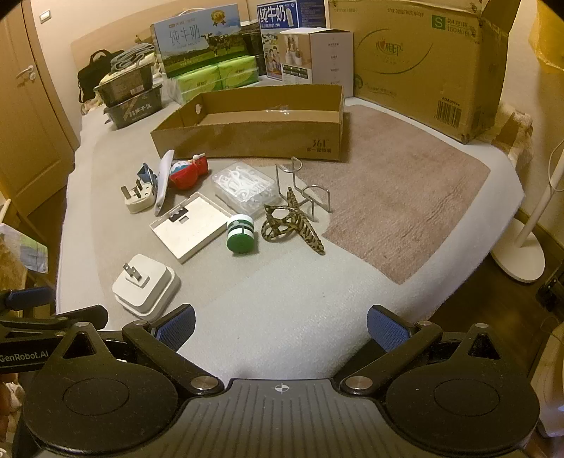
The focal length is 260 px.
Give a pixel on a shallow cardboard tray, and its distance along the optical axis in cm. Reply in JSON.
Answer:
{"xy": [247, 139], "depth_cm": 39.1}

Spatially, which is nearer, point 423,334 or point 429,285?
point 423,334

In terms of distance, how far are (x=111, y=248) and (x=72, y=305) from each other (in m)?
0.10

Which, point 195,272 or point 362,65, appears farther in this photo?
point 362,65

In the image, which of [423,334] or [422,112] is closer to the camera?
[423,334]

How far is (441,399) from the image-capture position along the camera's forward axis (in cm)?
4.5

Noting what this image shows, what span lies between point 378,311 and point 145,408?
0.338 ft

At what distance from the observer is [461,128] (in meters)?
0.40

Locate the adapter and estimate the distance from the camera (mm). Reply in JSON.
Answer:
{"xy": [145, 287], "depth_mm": 238}

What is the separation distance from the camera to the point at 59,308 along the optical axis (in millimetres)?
257

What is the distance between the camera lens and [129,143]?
563 millimetres

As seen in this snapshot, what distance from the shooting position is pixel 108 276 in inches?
11.34

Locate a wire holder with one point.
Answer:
(305,190)

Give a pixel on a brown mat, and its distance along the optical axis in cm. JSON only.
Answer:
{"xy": [395, 197], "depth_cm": 32.5}

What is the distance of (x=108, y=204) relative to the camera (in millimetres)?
395

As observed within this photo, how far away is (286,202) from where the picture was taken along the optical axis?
34.3 cm

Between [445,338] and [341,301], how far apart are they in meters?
0.17

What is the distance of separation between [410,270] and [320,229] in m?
0.11

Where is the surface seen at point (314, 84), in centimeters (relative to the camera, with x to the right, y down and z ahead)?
(7.4, -36.3, 51.7)

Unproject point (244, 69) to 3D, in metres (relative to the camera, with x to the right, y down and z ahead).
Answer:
(-0.117, -0.553, 0.696)

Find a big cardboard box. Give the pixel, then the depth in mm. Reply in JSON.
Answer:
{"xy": [423, 63], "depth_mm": 376}

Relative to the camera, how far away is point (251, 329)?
0.759ft
